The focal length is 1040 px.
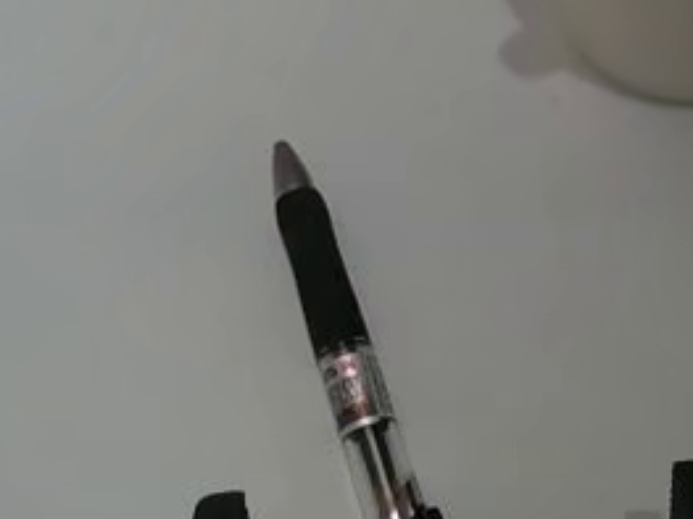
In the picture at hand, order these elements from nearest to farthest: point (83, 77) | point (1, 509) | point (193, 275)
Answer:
1. point (1, 509)
2. point (193, 275)
3. point (83, 77)

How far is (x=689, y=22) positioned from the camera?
0.222m

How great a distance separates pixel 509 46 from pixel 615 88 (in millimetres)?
29

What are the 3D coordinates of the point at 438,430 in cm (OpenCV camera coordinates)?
(1.9, 3.5, 21.5)

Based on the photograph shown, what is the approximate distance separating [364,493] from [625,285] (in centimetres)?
7.4

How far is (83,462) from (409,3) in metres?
0.137

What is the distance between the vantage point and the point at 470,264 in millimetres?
231

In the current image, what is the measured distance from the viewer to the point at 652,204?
238mm

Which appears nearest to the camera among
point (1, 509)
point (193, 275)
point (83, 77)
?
point (1, 509)

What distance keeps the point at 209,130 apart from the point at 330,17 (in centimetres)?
4.5

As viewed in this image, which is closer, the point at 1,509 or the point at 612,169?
the point at 1,509

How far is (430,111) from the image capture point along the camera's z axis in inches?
9.86

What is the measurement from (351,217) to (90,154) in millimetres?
63

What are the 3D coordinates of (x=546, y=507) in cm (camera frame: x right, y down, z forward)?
(4.0, 4.9, 20.8)

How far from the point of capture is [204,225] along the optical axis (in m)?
0.237

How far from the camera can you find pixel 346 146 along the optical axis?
246mm

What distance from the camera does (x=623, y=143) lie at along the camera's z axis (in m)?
0.246

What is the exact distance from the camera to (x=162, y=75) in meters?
0.256

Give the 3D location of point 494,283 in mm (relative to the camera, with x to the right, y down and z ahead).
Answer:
(33, 5, 229)

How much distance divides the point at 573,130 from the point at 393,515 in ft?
0.335

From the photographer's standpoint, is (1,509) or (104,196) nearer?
(1,509)

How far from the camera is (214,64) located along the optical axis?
25.7 cm
